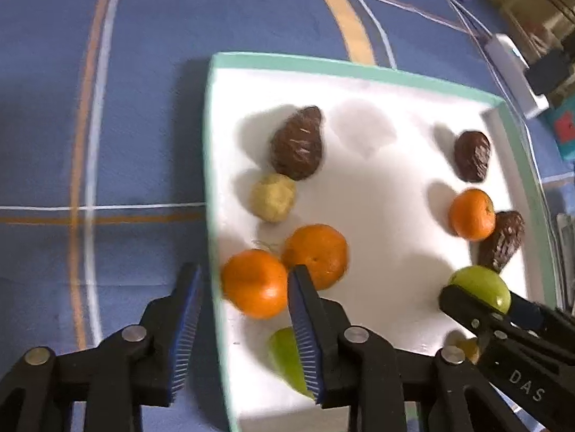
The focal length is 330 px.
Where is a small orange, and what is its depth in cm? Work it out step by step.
Location: (316, 247)
Edges: (290, 235), (345, 272)
Size in the image = √((345 - 290)² + (272 - 235)²) = 66 px
True size ≈ 3.5 cm
Distance = focal length × true size / size in the image = 330 × 3.5 / 66 = 17.5 cm
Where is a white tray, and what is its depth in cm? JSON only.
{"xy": [384, 184], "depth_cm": 21.3}
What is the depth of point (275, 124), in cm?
21.4
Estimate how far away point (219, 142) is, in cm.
20.2
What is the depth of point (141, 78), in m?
0.210
